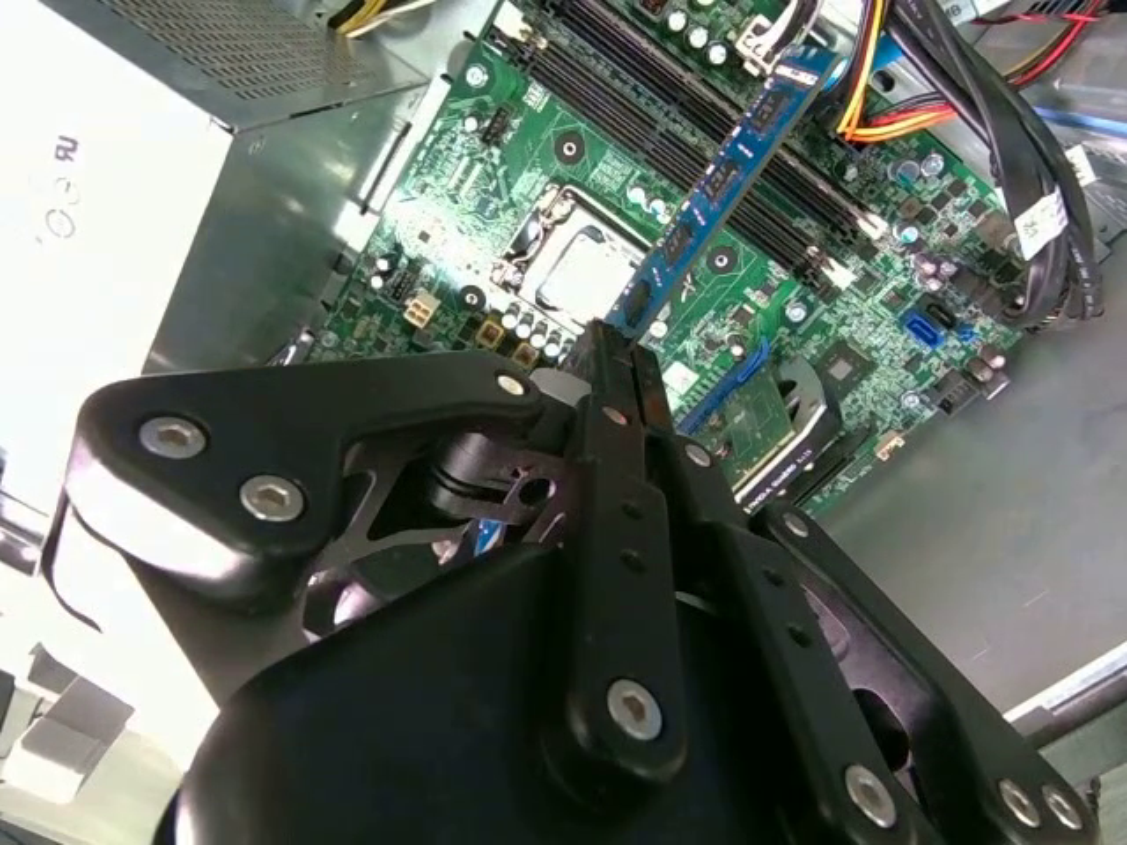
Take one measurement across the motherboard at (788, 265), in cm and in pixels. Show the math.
Real span ≈ 25.5 cm
Opposite edges: (422, 139), (1015, 343)
Span in pixels = sqrt((1015 - 422)^2 + (343 - 139)^2) = 627 px
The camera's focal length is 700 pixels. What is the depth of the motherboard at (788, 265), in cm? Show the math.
Depth = focal length * real span / span in pixels = 700 * 25.5 / 627 = 28.5 cm
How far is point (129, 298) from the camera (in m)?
0.161
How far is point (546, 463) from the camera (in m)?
0.119
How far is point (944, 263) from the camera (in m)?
0.263
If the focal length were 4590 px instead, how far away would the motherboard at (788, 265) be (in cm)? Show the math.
Depth = focal length * real span / span in pixels = 4590 * 25.5 / 627 = 186.7 cm
